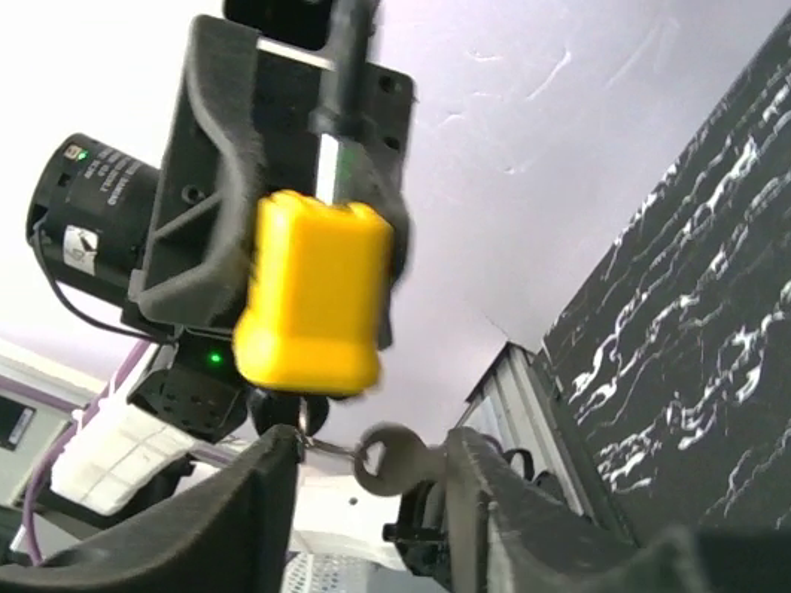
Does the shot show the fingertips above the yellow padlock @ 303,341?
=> no
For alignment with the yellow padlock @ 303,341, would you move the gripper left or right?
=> left
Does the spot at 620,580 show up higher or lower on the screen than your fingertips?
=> lower
